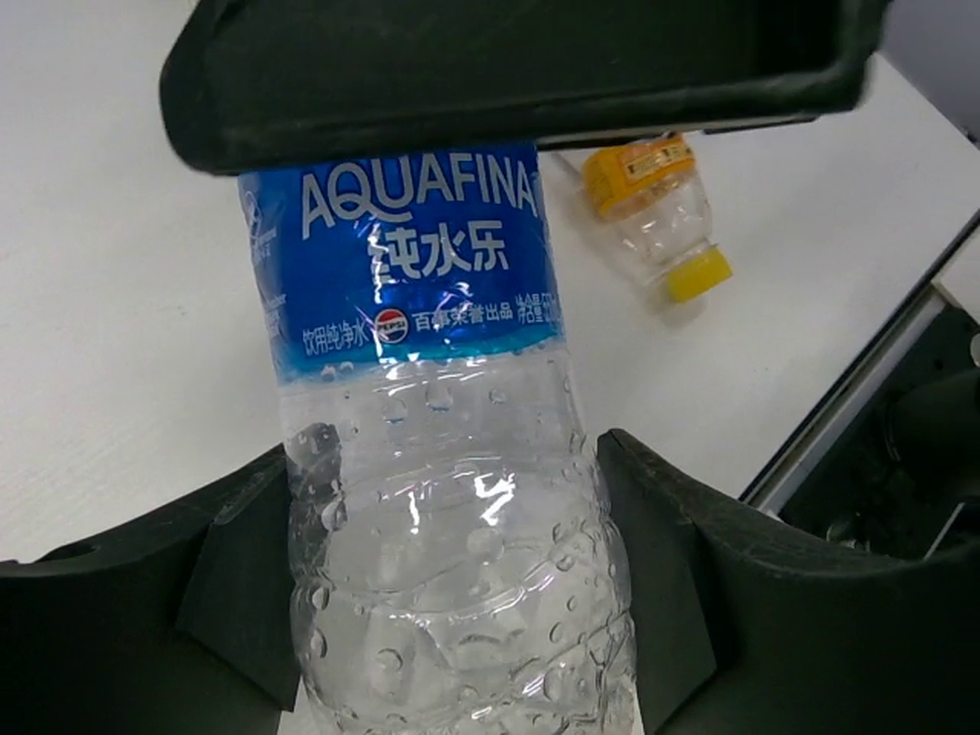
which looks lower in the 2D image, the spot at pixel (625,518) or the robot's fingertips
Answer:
the spot at pixel (625,518)
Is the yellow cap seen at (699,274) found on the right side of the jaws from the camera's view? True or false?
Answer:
true
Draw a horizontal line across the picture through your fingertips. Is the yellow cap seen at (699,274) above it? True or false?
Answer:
true
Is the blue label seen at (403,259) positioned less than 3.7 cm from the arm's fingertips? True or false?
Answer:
false
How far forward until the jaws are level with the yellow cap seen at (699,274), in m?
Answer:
0.153 m
